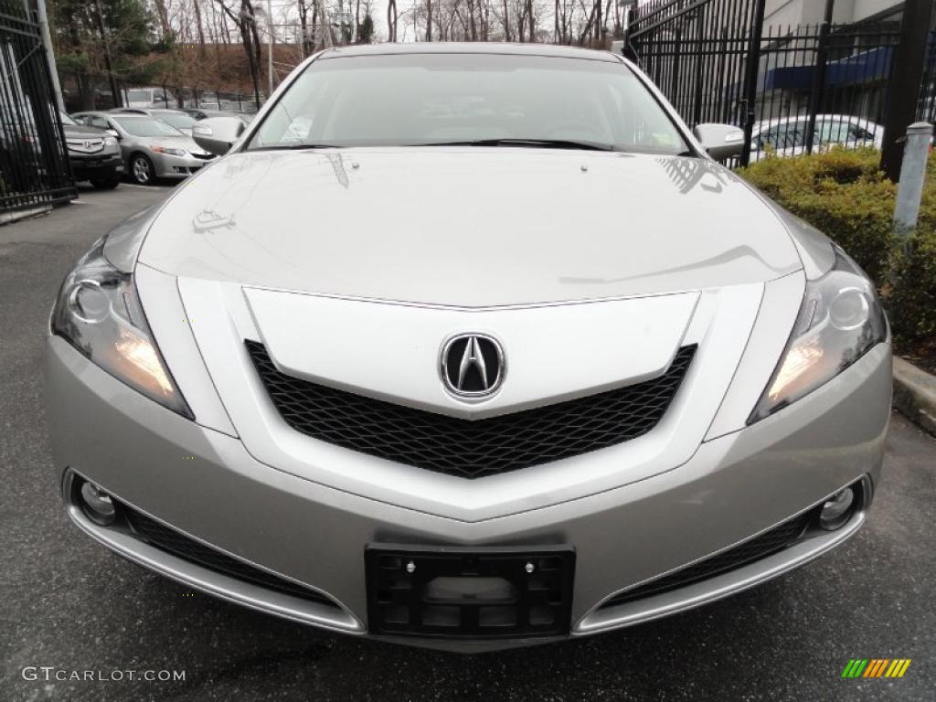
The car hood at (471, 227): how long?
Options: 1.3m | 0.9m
1.3m
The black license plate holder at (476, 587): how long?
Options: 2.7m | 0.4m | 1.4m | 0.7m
0.4m
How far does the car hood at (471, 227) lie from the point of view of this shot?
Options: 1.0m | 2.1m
2.1m
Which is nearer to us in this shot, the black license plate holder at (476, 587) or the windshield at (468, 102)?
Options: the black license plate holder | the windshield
the black license plate holder
